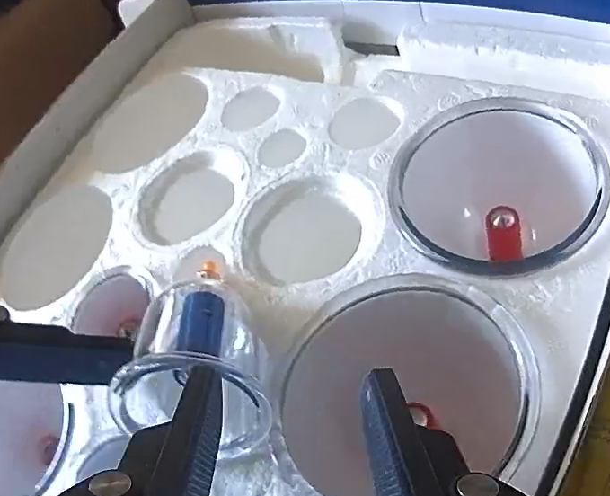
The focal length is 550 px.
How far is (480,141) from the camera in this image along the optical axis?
187mm

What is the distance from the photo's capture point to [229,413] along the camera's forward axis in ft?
0.517

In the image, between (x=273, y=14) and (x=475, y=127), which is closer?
(x=475, y=127)

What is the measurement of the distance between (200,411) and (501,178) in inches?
5.11

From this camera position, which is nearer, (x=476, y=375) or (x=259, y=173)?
(x=476, y=375)

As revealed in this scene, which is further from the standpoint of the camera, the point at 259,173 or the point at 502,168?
the point at 259,173

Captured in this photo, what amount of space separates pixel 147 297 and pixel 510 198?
0.134 meters

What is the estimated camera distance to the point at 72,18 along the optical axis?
27.47 inches

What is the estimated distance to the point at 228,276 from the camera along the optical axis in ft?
0.623

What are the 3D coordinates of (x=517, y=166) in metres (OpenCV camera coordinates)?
(0.073, -0.028, 0.179)

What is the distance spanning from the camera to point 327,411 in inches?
5.87

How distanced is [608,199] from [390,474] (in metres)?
0.115

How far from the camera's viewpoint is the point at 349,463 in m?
0.138

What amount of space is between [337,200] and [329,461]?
0.092 m

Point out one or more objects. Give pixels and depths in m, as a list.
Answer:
- cup (194,341): 0.153 m

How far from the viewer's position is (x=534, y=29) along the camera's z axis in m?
0.206

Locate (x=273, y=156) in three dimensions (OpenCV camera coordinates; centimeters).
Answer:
(-1.2, -3.6, 21.7)

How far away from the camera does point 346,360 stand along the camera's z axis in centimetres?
15.7
